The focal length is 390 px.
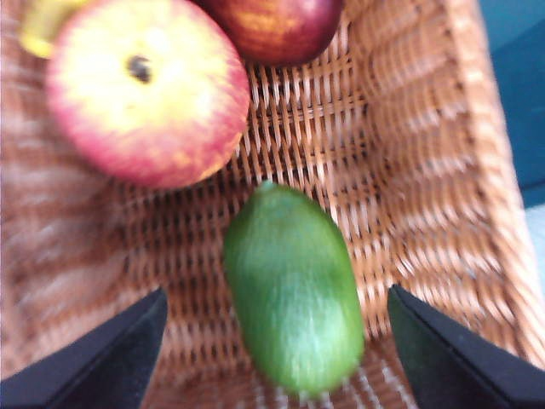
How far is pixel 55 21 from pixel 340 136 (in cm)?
13.2

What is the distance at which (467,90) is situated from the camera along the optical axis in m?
0.148

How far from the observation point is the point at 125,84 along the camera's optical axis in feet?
0.405

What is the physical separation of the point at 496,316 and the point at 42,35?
208 mm

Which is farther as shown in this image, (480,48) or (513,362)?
(480,48)

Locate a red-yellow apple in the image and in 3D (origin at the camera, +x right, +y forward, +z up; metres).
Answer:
[146, 89], at (-0.042, 0.124, 0.037)

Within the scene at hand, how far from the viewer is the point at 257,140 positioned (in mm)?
195

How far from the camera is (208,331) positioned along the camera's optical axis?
190 millimetres

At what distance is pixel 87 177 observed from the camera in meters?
0.173

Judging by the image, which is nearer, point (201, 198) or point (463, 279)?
point (463, 279)

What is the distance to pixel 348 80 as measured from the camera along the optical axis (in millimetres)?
199

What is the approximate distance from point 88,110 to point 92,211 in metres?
0.062

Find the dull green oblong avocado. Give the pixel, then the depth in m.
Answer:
[295, 290], 0.138 m

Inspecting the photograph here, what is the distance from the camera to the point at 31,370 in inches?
3.06

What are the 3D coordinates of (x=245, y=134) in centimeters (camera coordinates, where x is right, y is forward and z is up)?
(-1.7, 19.4, 3.6)

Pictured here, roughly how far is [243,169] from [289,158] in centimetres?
2.3

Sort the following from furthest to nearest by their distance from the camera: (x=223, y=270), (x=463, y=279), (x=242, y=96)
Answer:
(x=223, y=270) > (x=463, y=279) > (x=242, y=96)

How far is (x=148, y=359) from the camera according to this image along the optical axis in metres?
0.108

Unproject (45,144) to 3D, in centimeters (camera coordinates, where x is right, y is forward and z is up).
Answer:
(-9.3, 15.6, 2.4)
